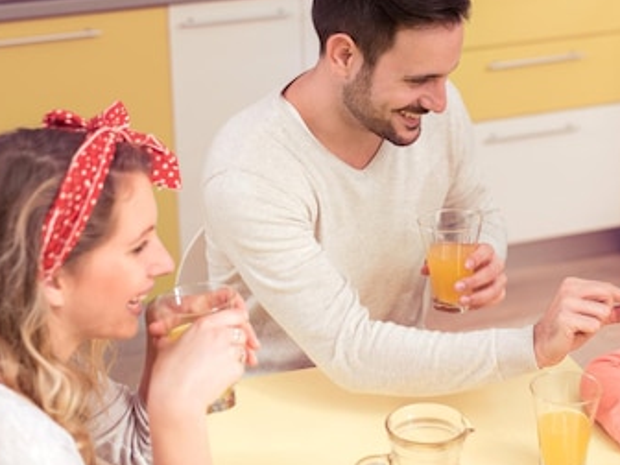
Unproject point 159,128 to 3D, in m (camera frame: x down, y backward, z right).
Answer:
(-0.23, -3.36, -0.32)

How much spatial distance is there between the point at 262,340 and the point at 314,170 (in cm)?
27

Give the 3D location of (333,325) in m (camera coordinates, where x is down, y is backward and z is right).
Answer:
(0.11, -1.91, 0.03)

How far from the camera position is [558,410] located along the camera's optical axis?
166 cm

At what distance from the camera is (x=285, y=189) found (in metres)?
2.04

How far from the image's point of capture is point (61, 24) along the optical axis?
3.20 metres

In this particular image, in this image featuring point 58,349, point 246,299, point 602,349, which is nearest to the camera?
point 58,349

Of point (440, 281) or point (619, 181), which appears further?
point (619, 181)

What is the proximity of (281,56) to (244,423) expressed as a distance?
1.66 meters

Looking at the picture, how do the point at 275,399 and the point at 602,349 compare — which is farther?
the point at 602,349

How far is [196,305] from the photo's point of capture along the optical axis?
67.6 inches

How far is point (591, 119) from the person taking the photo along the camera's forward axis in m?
3.77

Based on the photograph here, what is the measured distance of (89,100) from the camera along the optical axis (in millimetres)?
3270

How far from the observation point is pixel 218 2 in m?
3.30

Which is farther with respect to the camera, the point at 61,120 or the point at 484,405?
the point at 484,405

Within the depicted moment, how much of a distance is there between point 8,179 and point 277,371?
31.1 inches

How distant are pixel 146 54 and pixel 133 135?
174 cm

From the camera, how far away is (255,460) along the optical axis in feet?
5.82

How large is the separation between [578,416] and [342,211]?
58cm

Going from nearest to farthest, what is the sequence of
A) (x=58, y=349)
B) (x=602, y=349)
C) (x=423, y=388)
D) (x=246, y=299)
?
(x=58, y=349)
(x=423, y=388)
(x=246, y=299)
(x=602, y=349)

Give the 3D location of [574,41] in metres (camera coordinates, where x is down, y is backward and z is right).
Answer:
(-0.45, -3.65, 0.63)

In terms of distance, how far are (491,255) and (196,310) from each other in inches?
18.6

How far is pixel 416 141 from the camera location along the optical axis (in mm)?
2168
